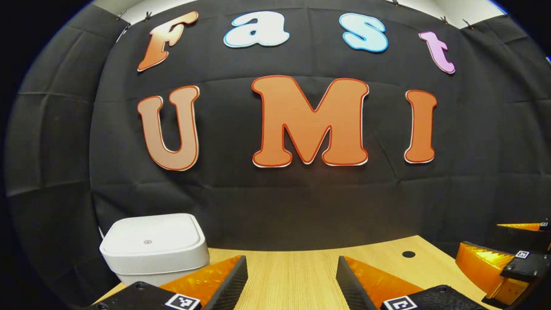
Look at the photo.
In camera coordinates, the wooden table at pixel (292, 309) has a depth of 32.8 cm.
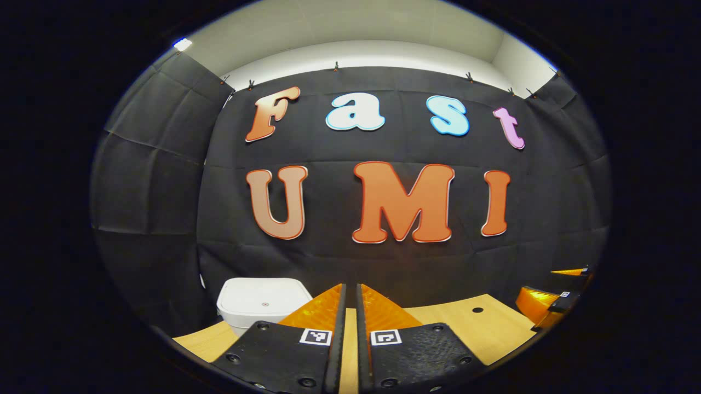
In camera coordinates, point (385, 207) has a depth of 61.3 cm.
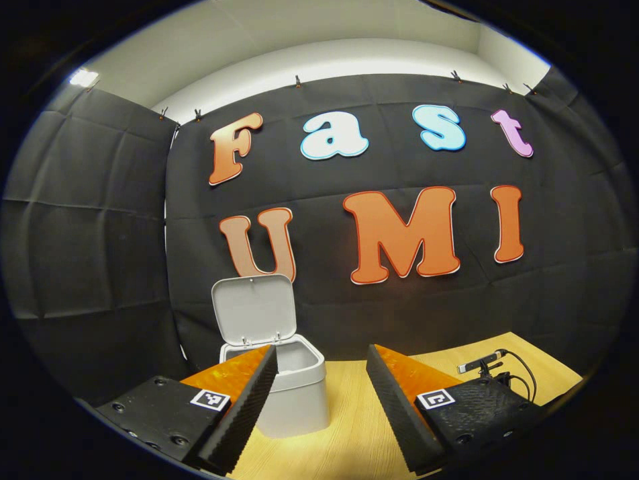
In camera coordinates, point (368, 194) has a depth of 67.6 cm.
